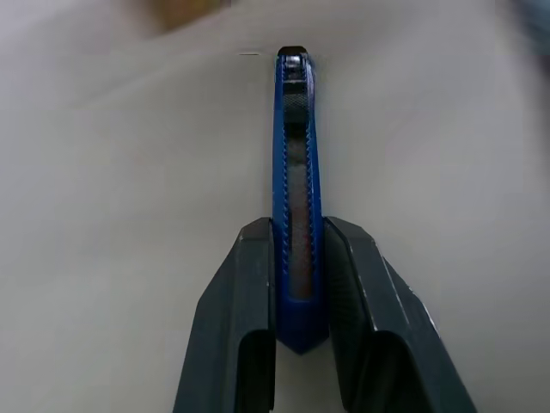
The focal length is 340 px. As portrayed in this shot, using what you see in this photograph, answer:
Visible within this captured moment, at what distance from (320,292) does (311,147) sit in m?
0.049

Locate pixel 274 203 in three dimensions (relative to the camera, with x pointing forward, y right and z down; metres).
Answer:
(0.100, 0.001, -0.001)

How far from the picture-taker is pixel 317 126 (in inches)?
5.30

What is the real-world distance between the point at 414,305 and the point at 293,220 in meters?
0.041

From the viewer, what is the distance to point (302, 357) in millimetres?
88

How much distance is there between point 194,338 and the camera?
0.198 feet

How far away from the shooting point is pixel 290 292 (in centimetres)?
8.4

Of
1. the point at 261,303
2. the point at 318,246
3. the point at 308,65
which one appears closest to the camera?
the point at 261,303

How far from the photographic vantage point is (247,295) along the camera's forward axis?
64 millimetres

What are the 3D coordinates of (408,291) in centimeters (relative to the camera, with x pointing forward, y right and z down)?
(6.5, 2.6, 1.6)

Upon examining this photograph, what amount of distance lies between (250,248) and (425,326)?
0.037 metres

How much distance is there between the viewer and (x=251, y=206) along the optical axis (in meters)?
0.119

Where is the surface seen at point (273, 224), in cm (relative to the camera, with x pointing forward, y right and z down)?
(9.6, 0.0, 0.5)

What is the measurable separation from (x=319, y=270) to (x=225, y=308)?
0.031 m

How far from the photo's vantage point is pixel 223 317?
6.3cm

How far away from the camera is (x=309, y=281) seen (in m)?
0.085

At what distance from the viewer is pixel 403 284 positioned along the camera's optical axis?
6.7 centimetres

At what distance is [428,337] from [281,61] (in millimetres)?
111

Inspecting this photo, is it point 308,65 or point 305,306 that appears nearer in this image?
point 305,306

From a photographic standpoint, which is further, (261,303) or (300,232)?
(300,232)

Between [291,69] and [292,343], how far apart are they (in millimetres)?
98

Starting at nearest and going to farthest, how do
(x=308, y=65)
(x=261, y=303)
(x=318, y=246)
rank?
(x=261, y=303) < (x=318, y=246) < (x=308, y=65)
